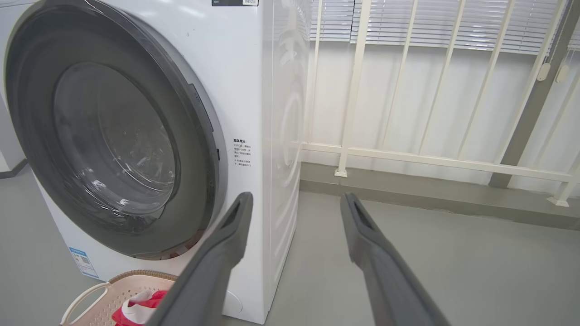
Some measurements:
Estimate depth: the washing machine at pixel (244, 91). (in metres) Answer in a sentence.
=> The washing machine at pixel (244, 91) has a depth from the camera of 0.331 metres.
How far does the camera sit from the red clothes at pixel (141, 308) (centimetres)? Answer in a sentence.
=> From where the picture was taken, the red clothes at pixel (141, 308) is about 44.8 centimetres away.
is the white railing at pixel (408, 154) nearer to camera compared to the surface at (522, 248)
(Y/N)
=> N
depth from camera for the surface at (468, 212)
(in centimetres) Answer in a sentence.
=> The surface at (468, 212) lies at roughly 110.6 centimetres from the camera.
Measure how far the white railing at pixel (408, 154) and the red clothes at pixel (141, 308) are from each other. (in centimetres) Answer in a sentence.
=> A straight line from the white railing at pixel (408, 154) to the red clothes at pixel (141, 308) would be 130.3 centimetres long.
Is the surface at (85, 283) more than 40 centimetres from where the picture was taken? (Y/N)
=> Y
